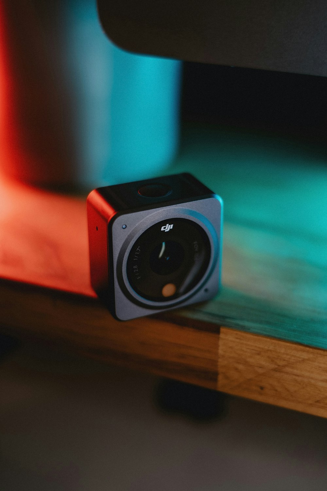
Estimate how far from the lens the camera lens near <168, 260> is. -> approx. 24.8 centimetres
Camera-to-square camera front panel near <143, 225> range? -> approx. 23.4 centimetres
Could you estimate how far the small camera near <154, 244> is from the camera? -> approx. 24.2 centimetres
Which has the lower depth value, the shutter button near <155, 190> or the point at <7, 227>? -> the shutter button near <155, 190>
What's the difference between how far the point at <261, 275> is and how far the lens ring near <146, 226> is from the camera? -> approx. 3.8 centimetres
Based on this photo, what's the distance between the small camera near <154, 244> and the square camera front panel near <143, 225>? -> approx. 1.0 centimetres
